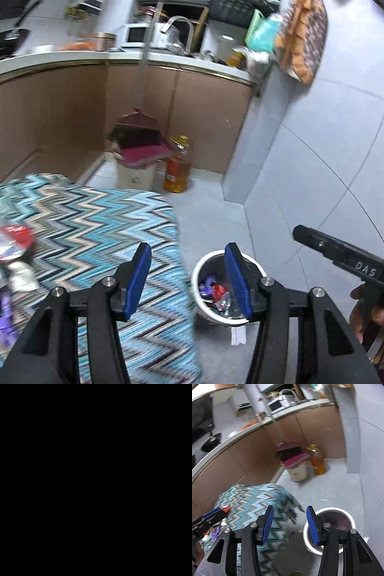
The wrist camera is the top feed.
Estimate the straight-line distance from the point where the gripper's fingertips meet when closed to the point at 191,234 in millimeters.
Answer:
808

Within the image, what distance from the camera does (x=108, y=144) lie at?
1.179 metres

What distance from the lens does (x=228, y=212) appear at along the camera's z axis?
1116 millimetres

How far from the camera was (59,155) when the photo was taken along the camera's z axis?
68.2 centimetres

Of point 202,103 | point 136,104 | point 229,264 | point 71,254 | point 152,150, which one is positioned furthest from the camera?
point 202,103

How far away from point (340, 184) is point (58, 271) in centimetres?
70.0

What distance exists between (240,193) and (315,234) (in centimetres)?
102.6

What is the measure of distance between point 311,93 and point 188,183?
949 mm

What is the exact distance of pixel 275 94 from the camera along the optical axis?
0.754 meters

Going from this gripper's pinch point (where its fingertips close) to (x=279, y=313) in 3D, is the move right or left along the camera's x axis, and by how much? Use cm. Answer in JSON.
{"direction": "right", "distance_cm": 3.7}

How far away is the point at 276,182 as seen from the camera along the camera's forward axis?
0.829 m

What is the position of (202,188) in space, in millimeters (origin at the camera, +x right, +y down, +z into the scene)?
(74, -28, 1257)

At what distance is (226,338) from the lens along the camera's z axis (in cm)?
52.8

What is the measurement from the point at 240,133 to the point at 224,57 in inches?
29.56

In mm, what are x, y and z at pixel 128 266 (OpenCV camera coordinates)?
(-34, 39, 87)

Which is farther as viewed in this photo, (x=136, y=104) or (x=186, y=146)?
(x=186, y=146)

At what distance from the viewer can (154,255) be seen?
27.1 centimetres

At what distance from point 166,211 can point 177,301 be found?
179mm

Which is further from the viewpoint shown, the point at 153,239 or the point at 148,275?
the point at 153,239

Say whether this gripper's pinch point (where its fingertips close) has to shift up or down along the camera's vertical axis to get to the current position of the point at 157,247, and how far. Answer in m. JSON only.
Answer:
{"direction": "down", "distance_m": 0.051}

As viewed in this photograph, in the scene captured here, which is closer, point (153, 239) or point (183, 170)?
point (153, 239)

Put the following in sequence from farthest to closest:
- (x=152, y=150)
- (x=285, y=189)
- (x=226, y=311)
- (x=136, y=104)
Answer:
(x=152, y=150), (x=136, y=104), (x=285, y=189), (x=226, y=311)

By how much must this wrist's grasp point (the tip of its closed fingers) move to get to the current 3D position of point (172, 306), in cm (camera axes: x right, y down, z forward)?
(-2.4, 11.7, 8.3)

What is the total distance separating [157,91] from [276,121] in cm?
69.8

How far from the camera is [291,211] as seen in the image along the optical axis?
2.170 feet

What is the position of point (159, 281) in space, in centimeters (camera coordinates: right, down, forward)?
(-4.7, 13.0, 23.8)

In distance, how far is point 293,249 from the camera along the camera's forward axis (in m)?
0.587
